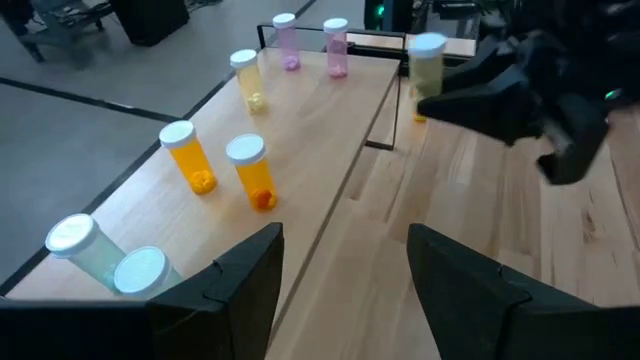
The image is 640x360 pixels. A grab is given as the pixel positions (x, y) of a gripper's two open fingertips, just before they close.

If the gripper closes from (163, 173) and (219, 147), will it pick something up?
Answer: Yes

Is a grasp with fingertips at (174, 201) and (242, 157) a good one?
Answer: No

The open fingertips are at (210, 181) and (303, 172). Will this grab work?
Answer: Yes

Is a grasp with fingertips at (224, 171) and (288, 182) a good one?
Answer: Yes

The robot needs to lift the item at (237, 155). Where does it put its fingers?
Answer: [[224, 187], [285, 165]]

